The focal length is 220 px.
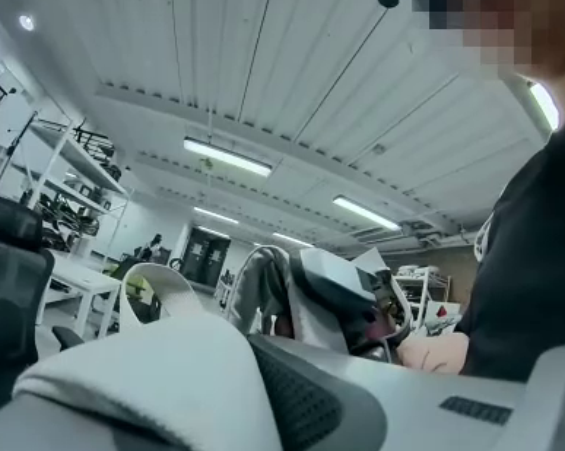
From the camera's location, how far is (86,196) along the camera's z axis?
2197 mm

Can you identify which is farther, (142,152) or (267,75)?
(142,152)

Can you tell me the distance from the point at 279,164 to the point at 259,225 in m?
2.11

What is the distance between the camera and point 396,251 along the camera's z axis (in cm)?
447.7

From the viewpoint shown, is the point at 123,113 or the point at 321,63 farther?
the point at 123,113

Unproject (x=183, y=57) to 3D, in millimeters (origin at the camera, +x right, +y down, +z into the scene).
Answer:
(-903, -1663, 1690)

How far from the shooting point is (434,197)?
10.116 ft

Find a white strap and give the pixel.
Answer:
(165, 383)

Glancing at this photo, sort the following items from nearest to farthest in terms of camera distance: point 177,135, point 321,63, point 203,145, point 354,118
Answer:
point 321,63, point 354,118, point 203,145, point 177,135

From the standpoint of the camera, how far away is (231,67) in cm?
179.3

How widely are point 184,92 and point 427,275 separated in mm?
4160

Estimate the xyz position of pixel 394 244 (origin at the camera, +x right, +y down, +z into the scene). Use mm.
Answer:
(2259, 376, 4310)

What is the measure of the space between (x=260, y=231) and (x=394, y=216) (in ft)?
9.25

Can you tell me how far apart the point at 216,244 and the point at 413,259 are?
424.0 cm

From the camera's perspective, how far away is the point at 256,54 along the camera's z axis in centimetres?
162.3

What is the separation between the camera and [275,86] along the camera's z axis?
1.96 m

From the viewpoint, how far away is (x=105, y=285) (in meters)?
1.40

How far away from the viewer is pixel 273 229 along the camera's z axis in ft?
17.31
